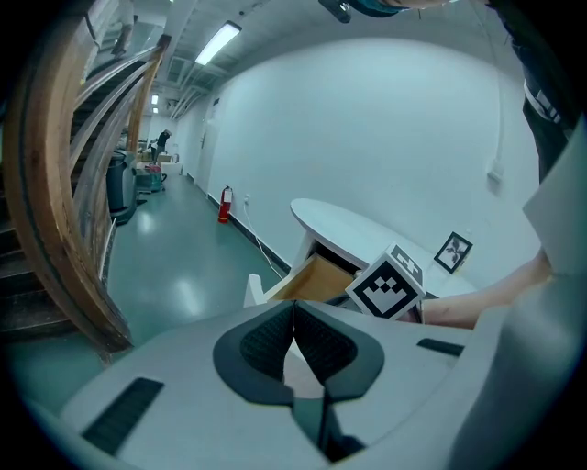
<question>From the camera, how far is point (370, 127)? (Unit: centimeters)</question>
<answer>66.9 centimeters.</answer>
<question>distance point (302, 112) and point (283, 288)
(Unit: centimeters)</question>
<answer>127.4 centimeters.</answer>
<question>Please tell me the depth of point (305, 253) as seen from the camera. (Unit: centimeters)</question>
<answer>47.6 centimeters.</answer>
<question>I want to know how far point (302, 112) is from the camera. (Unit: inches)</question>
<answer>36.8 inches.</answer>
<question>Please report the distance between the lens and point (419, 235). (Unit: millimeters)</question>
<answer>599 millimeters.</answer>
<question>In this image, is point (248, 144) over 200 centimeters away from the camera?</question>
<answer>No.</answer>
